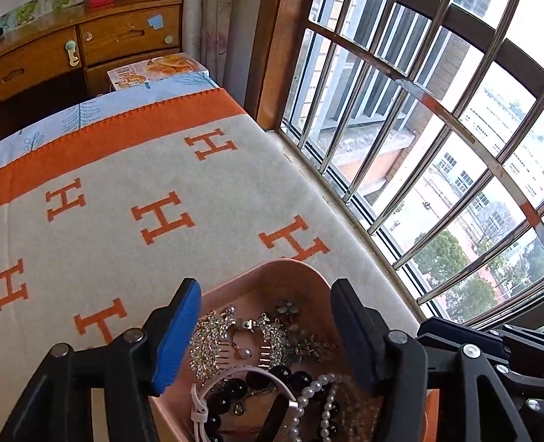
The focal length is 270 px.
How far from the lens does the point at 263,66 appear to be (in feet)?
2.19

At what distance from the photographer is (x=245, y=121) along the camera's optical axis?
32.0 cm

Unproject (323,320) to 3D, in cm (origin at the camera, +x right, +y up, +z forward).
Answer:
(3.7, -7.1, 17.9)

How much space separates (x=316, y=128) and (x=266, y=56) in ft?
0.87

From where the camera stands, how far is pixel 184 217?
0.747 feet

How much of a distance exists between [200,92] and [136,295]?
0.969 feet

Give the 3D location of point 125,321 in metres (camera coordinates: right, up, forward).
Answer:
(-0.108, -0.076, 0.168)

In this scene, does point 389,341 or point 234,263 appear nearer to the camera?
point 389,341

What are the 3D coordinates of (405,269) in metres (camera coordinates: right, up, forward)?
(0.343, -0.125, 0.616)

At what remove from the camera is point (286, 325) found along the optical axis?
184 millimetres

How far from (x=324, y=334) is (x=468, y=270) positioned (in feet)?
1.49

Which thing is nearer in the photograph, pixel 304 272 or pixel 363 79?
pixel 304 272

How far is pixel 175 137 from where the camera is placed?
284mm

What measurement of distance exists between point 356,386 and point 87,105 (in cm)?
46.7

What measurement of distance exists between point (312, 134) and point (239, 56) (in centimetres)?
35.1

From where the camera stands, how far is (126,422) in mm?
40

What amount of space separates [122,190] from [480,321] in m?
0.71

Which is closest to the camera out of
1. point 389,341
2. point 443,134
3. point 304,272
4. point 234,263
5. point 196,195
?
point 389,341

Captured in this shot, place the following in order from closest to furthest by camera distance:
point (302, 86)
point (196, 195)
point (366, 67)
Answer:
point (196, 195)
point (366, 67)
point (302, 86)

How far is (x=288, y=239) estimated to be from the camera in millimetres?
234

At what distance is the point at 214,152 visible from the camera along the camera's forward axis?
279 mm

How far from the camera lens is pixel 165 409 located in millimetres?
119

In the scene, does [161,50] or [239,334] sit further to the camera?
[161,50]
